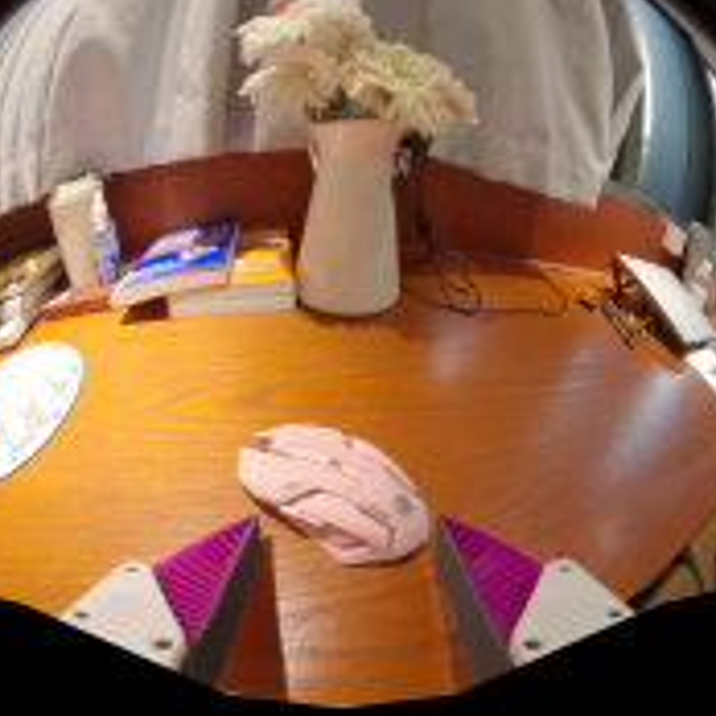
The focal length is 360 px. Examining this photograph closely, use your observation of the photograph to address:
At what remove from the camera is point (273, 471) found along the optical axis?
0.20 meters

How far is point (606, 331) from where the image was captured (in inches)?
18.35

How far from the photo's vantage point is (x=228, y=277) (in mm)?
375

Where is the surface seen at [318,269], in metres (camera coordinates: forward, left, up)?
(0.385, 0.042, 0.097)

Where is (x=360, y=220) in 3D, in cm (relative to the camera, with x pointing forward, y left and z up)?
(35.7, -0.3, 14.4)

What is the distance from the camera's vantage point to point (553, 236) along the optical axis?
646 millimetres

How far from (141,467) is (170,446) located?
2.9cm

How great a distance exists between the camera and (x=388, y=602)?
0.17 meters

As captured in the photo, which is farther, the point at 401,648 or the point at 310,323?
the point at 310,323

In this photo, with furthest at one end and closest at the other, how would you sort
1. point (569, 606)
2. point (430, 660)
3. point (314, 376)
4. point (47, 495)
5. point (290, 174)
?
1. point (290, 174)
2. point (314, 376)
3. point (47, 495)
4. point (430, 660)
5. point (569, 606)

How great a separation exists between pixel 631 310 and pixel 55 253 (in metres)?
1.00

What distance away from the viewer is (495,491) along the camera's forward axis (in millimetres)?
232

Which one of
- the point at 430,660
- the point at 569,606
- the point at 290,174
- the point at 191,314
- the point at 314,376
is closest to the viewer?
the point at 569,606

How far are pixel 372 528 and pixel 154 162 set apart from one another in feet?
1.79

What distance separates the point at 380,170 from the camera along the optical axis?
0.34 m

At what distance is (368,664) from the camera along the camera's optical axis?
5.26 inches

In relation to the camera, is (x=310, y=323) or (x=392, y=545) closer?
(x=392, y=545)

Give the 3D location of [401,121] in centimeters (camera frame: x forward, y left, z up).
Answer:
(24.1, -3.6, 19.0)

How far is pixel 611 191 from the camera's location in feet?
1.95

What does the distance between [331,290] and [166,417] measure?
0.22 metres

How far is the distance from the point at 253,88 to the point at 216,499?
35.8 cm

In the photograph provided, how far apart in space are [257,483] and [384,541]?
0.08 metres

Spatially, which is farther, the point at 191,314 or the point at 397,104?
the point at 191,314
